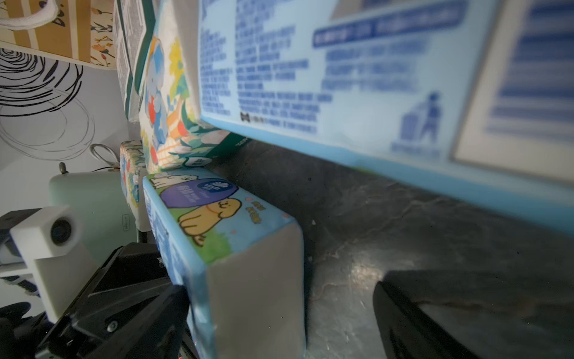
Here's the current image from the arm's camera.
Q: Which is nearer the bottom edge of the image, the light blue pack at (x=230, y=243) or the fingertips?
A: The fingertips
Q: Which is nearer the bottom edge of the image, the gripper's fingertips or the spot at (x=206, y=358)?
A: The spot at (x=206, y=358)
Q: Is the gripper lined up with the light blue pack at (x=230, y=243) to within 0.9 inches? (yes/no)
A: No
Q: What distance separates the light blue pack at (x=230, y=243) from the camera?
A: ~3.3 inches
